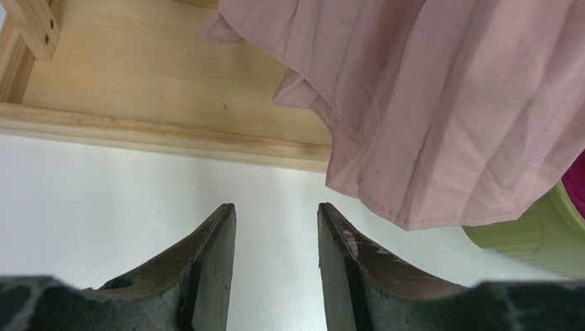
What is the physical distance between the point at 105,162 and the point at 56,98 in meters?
0.092

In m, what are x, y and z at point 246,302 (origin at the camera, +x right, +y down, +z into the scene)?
(-0.050, 0.149, 0.393)

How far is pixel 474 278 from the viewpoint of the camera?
1.580 feet

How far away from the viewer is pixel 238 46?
49.1 centimetres

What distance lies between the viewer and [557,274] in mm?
491

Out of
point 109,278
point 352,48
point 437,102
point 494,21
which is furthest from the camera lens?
point 109,278

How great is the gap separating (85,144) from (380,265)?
1.318ft

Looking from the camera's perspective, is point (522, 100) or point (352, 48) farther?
point (352, 48)

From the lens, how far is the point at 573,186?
1.391ft

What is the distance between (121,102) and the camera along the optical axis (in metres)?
0.419

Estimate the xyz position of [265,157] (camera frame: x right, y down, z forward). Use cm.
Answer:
(-3.3, -0.9, 43.3)

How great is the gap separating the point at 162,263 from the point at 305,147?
34.7 cm

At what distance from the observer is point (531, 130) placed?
0.438ft

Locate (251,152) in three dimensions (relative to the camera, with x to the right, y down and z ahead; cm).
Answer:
(-4.8, -1.6, 41.8)

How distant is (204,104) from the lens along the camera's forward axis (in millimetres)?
449

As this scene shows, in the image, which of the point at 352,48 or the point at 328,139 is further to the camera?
the point at 328,139

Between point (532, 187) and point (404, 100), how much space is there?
68 mm

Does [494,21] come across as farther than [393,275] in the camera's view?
Yes

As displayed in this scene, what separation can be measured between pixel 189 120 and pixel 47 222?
18.5 cm

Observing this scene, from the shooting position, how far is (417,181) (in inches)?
6.25

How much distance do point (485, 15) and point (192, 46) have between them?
1.355 feet

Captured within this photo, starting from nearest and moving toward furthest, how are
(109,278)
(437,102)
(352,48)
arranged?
(437,102) < (352,48) < (109,278)

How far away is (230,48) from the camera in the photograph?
486 mm
